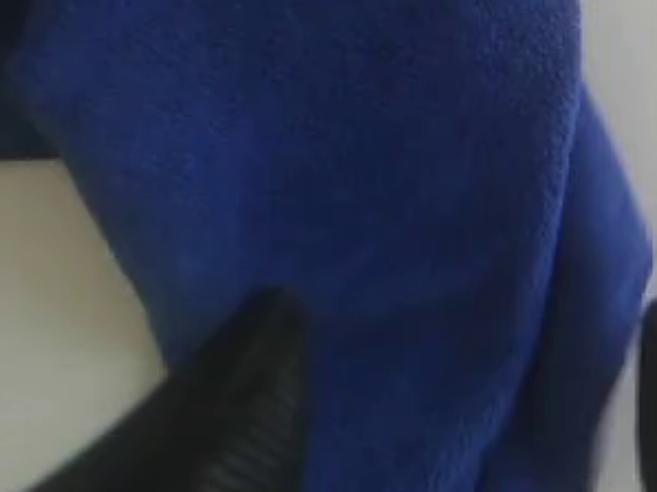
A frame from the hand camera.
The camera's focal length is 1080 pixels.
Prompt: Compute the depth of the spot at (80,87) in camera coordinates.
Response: Around 7.4 in

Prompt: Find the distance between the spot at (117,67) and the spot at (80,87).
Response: Around 0.3 in

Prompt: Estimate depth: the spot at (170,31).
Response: Around 7.4 in

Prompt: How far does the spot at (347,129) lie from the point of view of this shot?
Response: Around 7.5 in

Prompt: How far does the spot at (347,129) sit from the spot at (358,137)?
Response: Around 0.1 in

